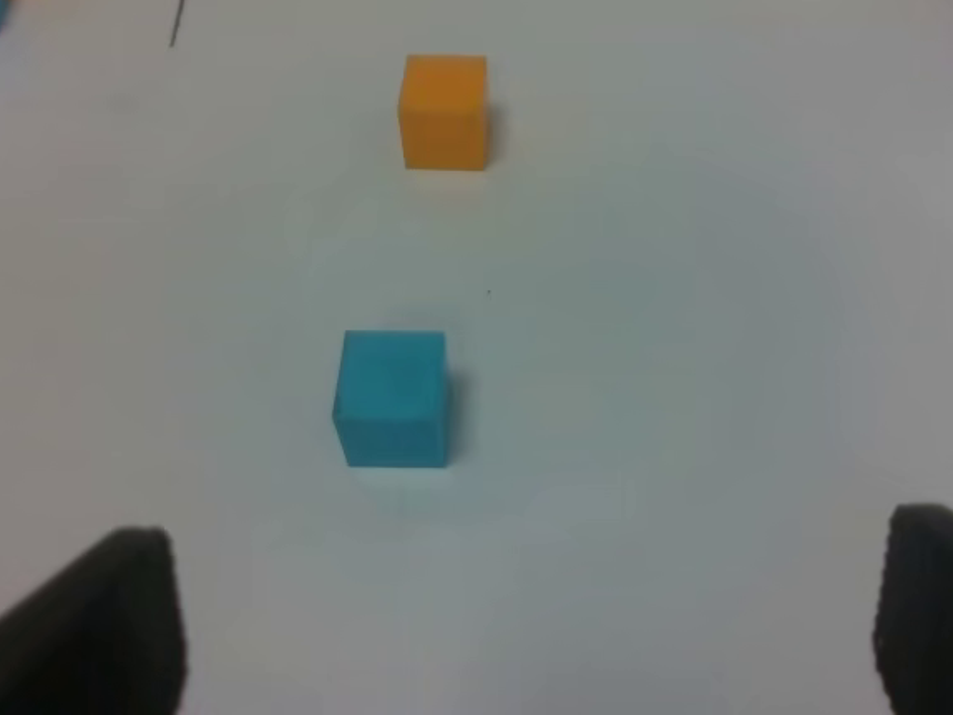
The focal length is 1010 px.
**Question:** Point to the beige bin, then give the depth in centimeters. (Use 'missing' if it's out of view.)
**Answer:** missing

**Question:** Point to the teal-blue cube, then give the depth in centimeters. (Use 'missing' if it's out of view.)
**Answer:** x=392, y=397, 37.5 cm

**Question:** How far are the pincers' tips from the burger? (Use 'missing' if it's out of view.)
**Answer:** missing

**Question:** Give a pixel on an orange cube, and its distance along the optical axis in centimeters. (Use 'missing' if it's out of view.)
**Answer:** x=445, y=113, 47.5 cm

